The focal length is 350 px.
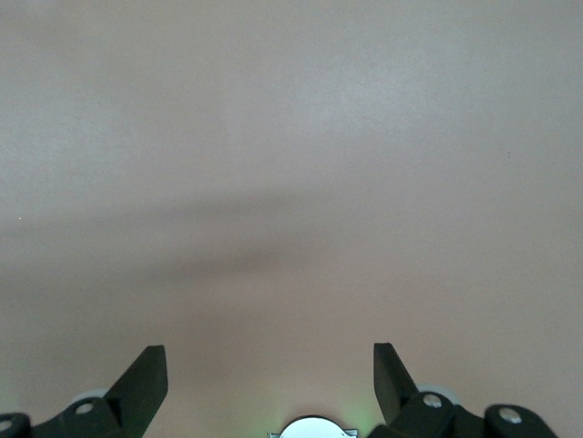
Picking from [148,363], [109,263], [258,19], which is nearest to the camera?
[148,363]

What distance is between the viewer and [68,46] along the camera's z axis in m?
0.581

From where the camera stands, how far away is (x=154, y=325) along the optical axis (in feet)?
2.267

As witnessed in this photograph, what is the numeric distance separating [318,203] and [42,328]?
609 millimetres

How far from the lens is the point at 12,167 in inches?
24.86

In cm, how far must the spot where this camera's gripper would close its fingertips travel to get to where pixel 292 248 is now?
48.0

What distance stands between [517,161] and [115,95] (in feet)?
2.273

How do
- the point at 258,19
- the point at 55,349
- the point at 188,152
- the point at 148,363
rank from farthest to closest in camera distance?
the point at 55,349 → the point at 188,152 → the point at 258,19 → the point at 148,363

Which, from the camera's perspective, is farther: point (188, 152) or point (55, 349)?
point (55, 349)

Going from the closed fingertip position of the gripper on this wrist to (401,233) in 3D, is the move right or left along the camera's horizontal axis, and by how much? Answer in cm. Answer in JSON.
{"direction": "right", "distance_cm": 20.2}

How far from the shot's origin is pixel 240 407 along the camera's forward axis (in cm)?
72.6

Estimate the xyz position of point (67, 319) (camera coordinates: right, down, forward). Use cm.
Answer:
(-45.0, 19.8, 69.6)

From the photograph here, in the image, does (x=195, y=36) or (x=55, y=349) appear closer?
(x=195, y=36)

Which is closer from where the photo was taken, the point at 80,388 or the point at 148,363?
the point at 148,363

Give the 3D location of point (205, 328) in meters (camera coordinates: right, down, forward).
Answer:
(-0.173, 0.210, 0.687)

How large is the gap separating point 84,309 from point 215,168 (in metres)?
0.391

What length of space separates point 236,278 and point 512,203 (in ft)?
1.671

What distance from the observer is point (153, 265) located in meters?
0.663

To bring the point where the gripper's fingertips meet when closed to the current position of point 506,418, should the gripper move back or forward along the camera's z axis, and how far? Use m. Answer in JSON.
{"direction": "back", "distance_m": 0.070}

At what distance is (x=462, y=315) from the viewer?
0.658 metres

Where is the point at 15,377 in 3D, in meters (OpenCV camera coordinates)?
(-0.583, 0.328, 0.732)

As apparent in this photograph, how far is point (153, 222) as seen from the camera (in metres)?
0.644

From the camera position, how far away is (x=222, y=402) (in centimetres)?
72.6

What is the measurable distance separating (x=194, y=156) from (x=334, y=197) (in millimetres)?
255

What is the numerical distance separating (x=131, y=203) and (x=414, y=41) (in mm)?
555

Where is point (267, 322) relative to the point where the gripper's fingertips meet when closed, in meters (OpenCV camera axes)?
(-0.040, 0.137, 0.515)

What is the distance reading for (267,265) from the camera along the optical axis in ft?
2.143
